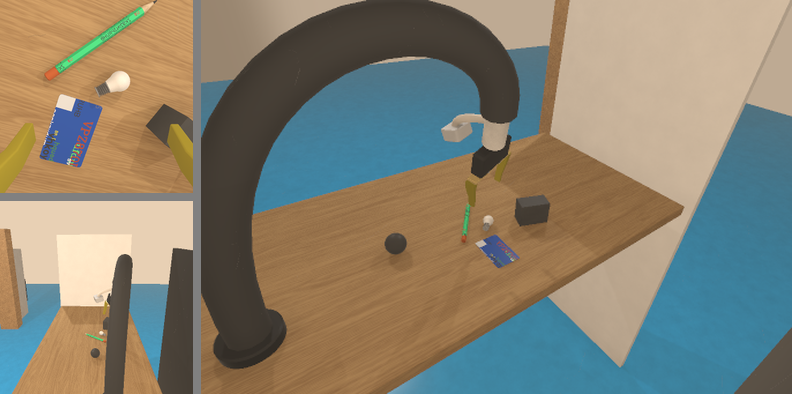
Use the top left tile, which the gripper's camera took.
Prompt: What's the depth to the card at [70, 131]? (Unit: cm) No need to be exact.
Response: 24 cm

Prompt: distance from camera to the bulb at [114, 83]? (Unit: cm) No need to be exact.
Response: 21 cm

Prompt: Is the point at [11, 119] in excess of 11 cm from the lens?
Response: yep

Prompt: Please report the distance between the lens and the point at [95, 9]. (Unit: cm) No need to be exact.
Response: 21 cm

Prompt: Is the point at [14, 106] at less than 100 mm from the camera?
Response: nope

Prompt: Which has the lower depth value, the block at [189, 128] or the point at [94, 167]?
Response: the block at [189, 128]

